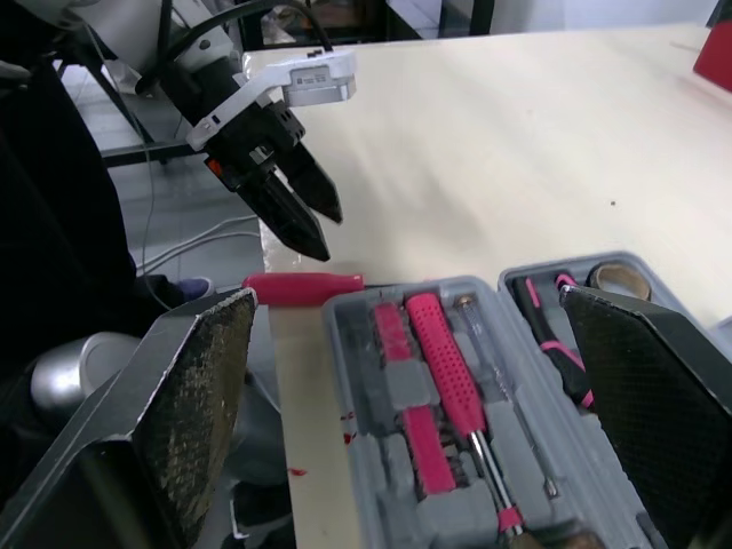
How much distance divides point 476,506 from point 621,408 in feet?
0.551

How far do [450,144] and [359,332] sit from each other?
0.262 metres

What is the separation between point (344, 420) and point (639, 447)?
0.627ft

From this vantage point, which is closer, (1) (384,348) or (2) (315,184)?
(1) (384,348)

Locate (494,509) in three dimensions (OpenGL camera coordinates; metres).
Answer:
(0.063, -0.116, -0.220)

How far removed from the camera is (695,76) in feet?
2.003

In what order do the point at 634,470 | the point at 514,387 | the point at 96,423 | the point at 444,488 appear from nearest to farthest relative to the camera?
the point at 96,423 → the point at 634,470 → the point at 444,488 → the point at 514,387

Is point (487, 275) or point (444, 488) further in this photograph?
point (487, 275)

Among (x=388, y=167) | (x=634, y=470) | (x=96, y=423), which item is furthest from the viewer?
(x=388, y=167)

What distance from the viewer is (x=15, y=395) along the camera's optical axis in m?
0.336

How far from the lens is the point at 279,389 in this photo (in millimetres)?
280

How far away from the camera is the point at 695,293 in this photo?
33.2 centimetres

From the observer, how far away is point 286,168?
0.324 metres

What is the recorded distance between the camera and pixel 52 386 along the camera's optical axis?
339 millimetres

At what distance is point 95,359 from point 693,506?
0.396 m

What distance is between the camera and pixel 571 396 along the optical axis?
261mm

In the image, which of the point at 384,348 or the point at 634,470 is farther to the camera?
the point at 384,348

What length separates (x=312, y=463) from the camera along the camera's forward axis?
247mm

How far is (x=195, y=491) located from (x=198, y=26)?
0.874 ft

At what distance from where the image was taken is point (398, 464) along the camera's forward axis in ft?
0.767

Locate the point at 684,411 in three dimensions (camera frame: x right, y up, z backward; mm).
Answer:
(45, -19, -63)

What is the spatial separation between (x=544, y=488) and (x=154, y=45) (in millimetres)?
327

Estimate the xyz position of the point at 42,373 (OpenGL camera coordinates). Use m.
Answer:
(-0.255, -0.076, -0.346)
